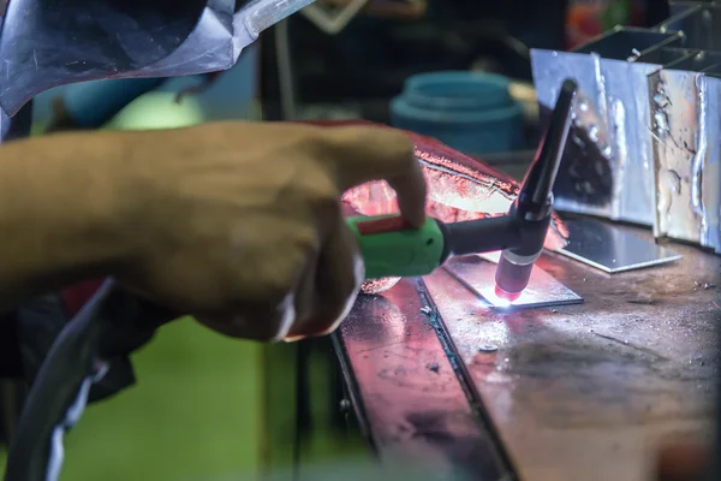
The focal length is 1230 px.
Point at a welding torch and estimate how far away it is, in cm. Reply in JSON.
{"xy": [480, 233], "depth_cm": 68.9}
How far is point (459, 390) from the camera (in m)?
0.689
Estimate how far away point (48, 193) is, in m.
0.579
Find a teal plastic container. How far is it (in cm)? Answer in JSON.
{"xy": [460, 111], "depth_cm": 120.7}
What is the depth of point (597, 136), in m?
0.908
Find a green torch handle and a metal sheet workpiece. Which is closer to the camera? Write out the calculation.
Green torch handle: at (398, 245), depth ≈ 65.7 cm
Metal sheet workpiece: at (528, 297), depth ≈ 78.4 cm
Compare the depths: 65.7 < 78.4
Closer to the camera: green torch handle
